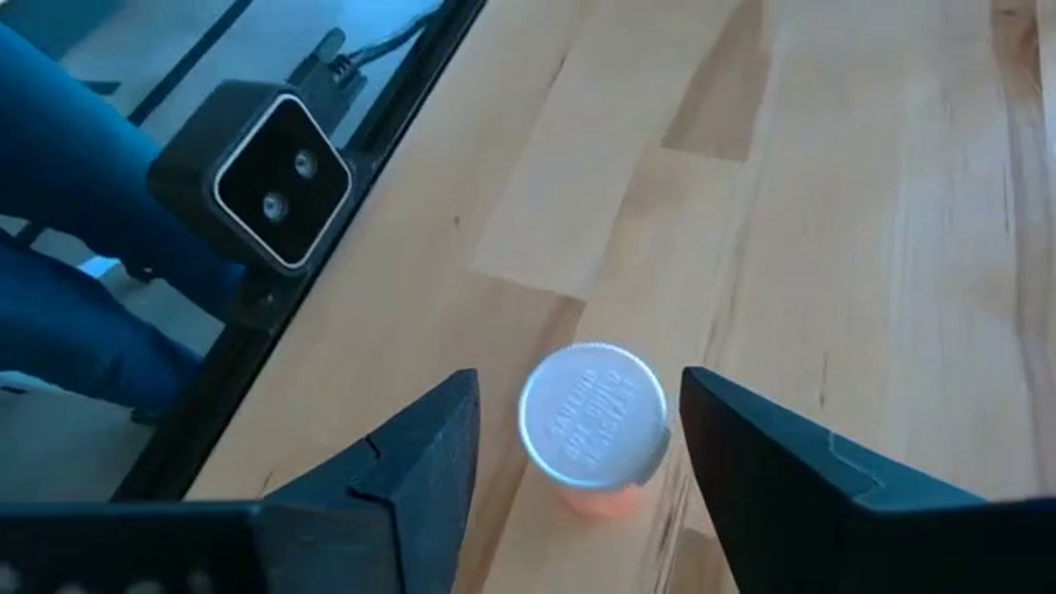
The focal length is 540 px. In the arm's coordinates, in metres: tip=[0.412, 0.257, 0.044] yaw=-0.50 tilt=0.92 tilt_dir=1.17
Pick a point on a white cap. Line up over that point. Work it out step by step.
White cap: at (591, 413)
Spot straight below the gripper: (590, 388)
Offset right in the picture ≈ 0.001 m
Offset up in the picture ≈ -0.010 m
Picture right, in the arm's axes = (cos(yaw), sin(yaw)) = (cos(-0.50), sin(-0.50)) = (0.878, -0.479)
Picture up, in the arm's axes = (-sin(yaw), cos(yaw)) = (0.479, 0.878)
Move = offset right × picture right + offset up × picture up = 0.001 × (0.878, -0.479) + (-0.010) × (0.479, 0.878) = (-0.004, -0.009) m
Goal = tip + move = (0.412, 0.257) + (-0.004, -0.009) = (0.408, 0.248) m
Distance to move = √((-0.004)² + (-0.009)²) = 0.010 m
Lined up to begin with (within 0.02 m)? 0.010 < 0.02, so yes
